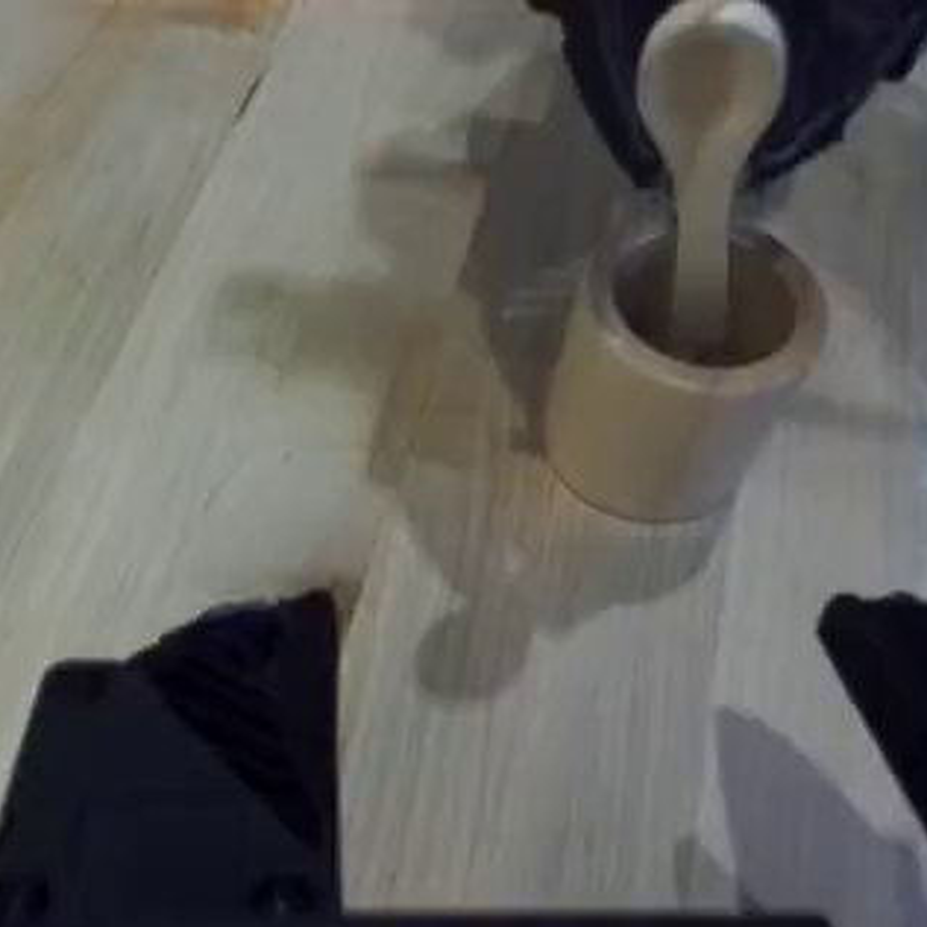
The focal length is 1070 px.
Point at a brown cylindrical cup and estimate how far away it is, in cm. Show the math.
Location: (658, 409)
Endpoints: (575, 304), (769, 425)
Apparent size = √((769 − 575)² + (425 − 304)²) = 229 px
Actual size ≈ 5.5 cm
Depth = focal length × actual size / apparent size = 1070 × 5.5 / 229 = 25.7 cm
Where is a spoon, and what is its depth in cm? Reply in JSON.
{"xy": [711, 74], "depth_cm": 18.4}
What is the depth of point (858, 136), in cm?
37.3
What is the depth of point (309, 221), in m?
0.348
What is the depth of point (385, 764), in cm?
25.7
